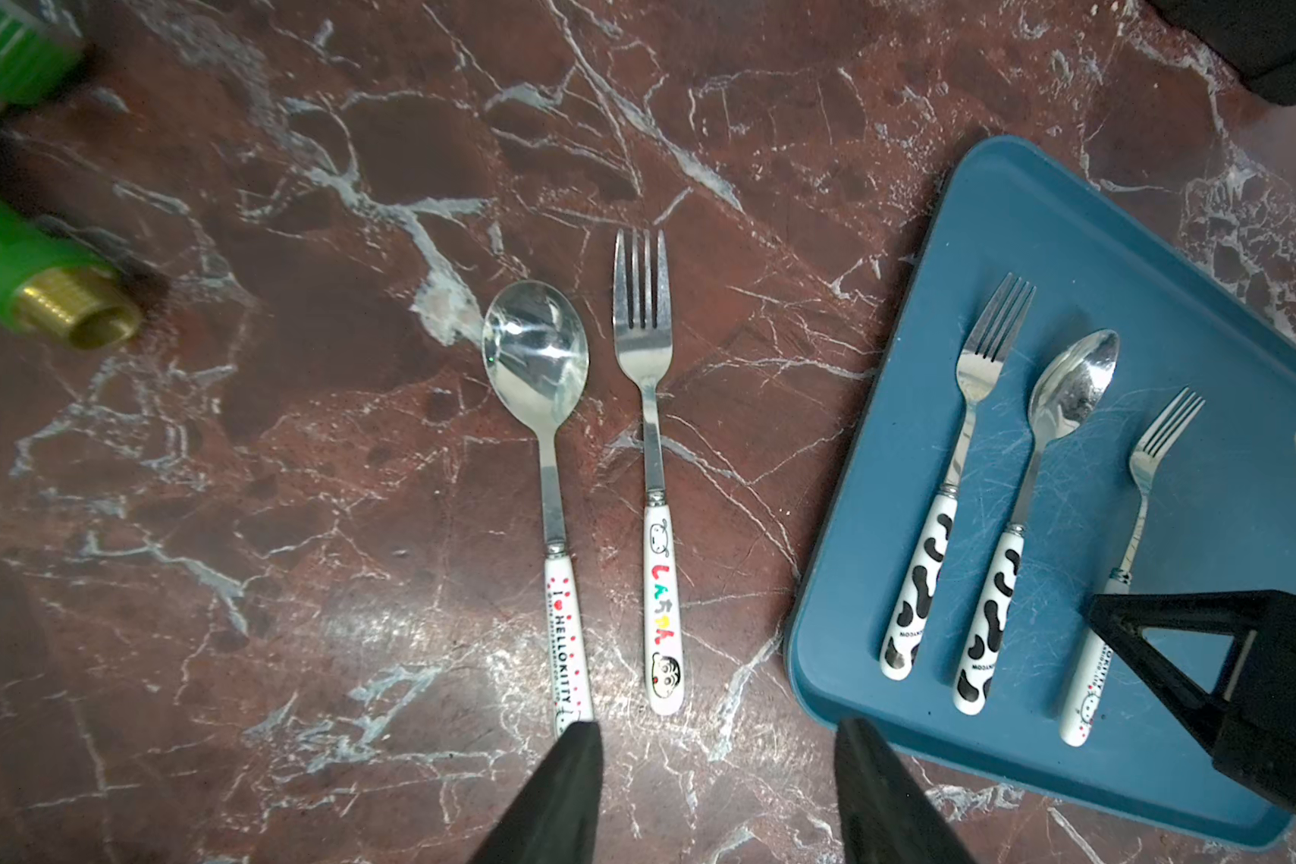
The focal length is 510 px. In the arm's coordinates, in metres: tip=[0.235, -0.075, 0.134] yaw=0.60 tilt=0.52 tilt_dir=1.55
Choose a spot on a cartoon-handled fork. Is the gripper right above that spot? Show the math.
Cartoon-handled fork: pixel (651, 469)
Where the gripper would land: (624, 566)
Offset right in the image ≈ 0.011 m
Offset up in the image ≈ 0.037 m
Image right, in the arm's axes = (cos(yaw), sin(yaw)) = (cos(0.60), sin(0.60)) = (0.825, 0.565)
Image up, in the arm's axes = (-sin(yaw), cos(yaw)) = (-0.565, 0.825)
Move = offset right × image right + offset up × image up = 0.011 × (0.825, 0.565) + 0.037 × (-0.565, 0.825) = (-0.012, 0.037) m
Goal = tip + move = (0.235, -0.075) + (-0.012, 0.037) = (0.223, -0.038) m
Length of the move = √((-0.012)² + 0.037²) = 0.039 m
Lined up (within 0.02 m)? 0.039 ≥ 0.02, so no
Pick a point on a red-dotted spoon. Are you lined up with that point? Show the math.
Red-dotted spoon: pixel (544, 428)
Where the gripper would land: (624, 566)
Offset right in the image ≈ -0.030 m
Offset up in the image ≈ 0.054 m
Image right, in the arm's axes = (cos(yaw), sin(yaw)) = (cos(0.60), sin(0.60)) = (0.825, 0.565)
Image up, in the arm's axes = (-sin(yaw), cos(yaw)) = (-0.565, 0.825)
Move = offset right × image right + offset up × image up = -0.030 × (0.825, 0.565) + 0.054 × (-0.565, 0.825) = (-0.055, 0.028) m
Goal = tip + move = (0.235, -0.075) + (-0.055, 0.028) = (0.180, -0.047) m
Length of the move = √((-0.055)² + 0.028²) = 0.062 m
Lined up (within 0.02 m)? 0.062 ≥ 0.02, so no
